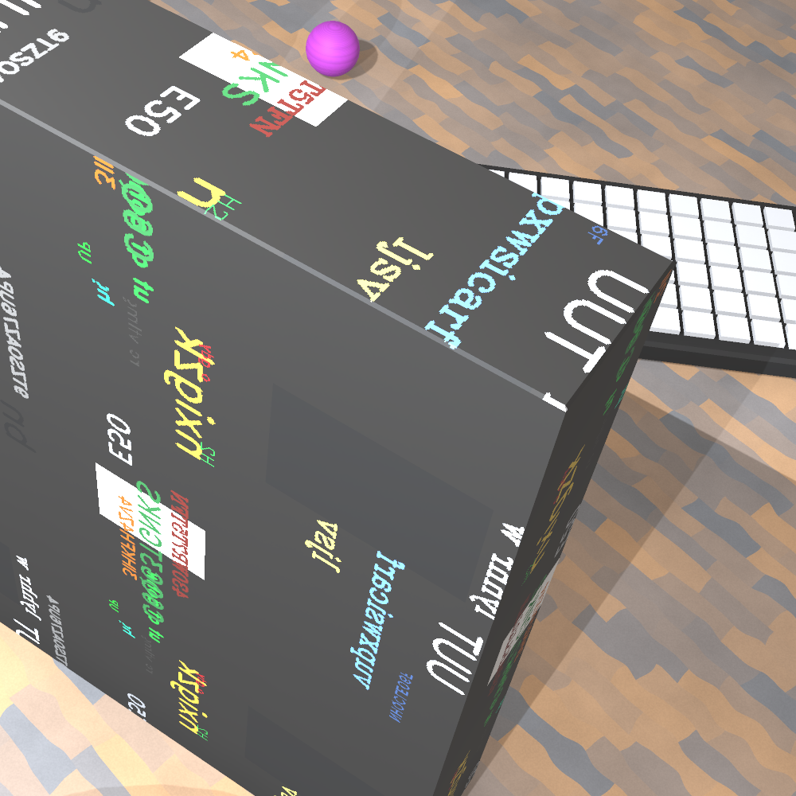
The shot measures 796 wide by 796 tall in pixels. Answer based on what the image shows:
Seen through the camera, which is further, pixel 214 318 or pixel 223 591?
pixel 223 591

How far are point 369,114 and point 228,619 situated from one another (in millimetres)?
181

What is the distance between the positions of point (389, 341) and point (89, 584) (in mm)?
225

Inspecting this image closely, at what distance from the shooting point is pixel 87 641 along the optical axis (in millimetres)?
511

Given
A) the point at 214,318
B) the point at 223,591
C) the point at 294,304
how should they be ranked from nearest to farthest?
the point at 294,304, the point at 214,318, the point at 223,591

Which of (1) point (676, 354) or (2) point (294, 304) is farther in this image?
(1) point (676, 354)

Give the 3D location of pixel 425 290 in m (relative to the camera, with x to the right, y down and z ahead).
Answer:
(0.006, -0.024, 0.295)

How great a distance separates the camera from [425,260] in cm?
30.1

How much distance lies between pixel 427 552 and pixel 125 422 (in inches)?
4.09

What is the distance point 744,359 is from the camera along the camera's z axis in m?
0.69

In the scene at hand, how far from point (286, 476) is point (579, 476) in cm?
7.9

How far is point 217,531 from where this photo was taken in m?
0.40

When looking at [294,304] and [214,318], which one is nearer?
[294,304]

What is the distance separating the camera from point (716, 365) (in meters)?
0.69

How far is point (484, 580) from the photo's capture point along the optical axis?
0.33 meters

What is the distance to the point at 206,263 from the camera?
314mm

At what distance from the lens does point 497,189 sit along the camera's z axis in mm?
321

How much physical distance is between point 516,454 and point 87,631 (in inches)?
10.49

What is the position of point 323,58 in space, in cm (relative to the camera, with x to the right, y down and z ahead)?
(-4.6, -20.8, 80.1)

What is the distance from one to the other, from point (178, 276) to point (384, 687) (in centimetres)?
15.0

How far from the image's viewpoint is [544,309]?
11.64 inches

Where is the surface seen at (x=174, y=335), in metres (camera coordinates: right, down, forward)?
(-0.058, -0.016, 0.341)

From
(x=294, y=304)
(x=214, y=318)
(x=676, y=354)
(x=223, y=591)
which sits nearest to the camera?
(x=294, y=304)
